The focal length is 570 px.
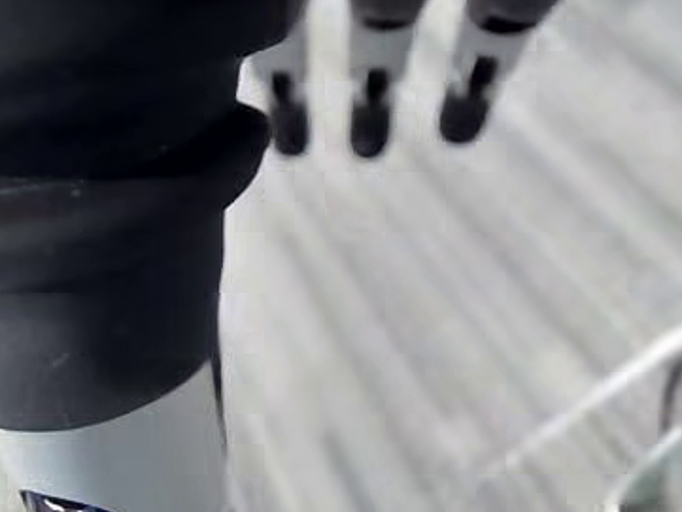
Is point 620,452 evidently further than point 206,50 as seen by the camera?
Yes

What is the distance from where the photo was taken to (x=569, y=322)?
19.08 inches

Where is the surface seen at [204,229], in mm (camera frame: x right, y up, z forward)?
(-15, 3, 63)

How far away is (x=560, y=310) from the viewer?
0.491 metres

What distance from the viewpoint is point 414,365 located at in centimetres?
57.0

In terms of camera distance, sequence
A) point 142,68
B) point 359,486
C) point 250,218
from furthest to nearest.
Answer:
point 250,218 → point 359,486 → point 142,68

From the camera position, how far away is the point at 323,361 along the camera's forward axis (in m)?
0.646

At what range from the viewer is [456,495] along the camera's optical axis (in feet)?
1.704

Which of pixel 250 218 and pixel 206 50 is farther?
pixel 250 218

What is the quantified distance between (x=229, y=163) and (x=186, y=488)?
43mm

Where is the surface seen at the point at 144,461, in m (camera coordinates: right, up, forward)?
(-0.023, -0.024, 0.071)

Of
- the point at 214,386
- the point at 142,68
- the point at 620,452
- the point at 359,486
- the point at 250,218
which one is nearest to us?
the point at 142,68

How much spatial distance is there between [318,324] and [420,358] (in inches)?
5.57

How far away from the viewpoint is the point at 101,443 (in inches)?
2.63

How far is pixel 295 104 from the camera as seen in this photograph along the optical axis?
0.547 feet

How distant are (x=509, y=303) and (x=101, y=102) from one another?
0.506 m

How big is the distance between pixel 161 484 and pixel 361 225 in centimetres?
57.9

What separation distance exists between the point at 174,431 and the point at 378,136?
132 millimetres

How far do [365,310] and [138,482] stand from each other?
1.818 feet

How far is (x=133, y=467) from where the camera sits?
0.230 ft

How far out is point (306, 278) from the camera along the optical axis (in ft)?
2.249

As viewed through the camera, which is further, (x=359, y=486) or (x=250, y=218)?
(x=250, y=218)

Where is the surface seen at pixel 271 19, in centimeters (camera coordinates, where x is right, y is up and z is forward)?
(-0.8, 2.6, 6.1)
